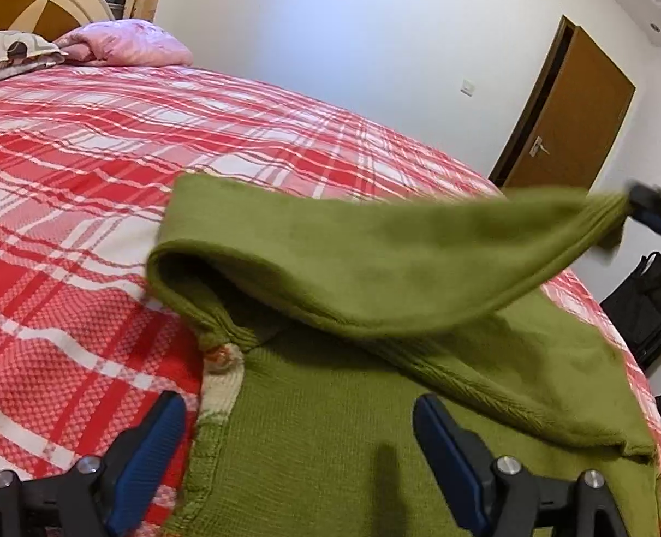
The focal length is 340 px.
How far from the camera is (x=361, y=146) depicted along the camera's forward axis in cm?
58.8

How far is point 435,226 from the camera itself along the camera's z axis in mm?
187

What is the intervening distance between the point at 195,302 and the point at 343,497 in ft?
0.30

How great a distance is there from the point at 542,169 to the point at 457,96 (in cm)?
81.4

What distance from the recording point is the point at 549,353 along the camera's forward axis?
9.11 inches

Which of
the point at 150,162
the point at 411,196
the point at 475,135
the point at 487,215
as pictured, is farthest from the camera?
the point at 475,135

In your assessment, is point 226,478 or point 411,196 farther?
point 411,196

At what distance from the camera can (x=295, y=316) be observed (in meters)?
0.14

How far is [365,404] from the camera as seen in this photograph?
0.13 metres

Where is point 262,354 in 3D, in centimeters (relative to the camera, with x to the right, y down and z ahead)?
(-2.7, 3.4, 12.8)

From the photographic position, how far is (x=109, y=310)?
0.12 meters

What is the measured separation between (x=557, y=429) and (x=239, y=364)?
0.19 metres

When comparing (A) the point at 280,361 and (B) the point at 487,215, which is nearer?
(A) the point at 280,361

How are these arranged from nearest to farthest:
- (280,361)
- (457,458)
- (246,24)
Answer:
(457,458), (280,361), (246,24)

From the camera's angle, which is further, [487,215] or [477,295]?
[487,215]

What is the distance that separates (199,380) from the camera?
115 mm

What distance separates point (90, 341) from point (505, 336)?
25.4cm

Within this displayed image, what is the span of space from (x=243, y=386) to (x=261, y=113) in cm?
59.5

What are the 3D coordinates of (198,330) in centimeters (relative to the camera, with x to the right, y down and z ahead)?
(-4.9, 2.3, 11.7)

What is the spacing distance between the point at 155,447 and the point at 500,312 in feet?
0.84

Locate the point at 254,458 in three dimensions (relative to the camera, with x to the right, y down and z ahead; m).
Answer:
(-0.023, 0.060, 0.092)

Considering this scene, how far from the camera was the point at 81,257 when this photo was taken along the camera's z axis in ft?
0.46

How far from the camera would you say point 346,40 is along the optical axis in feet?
6.00
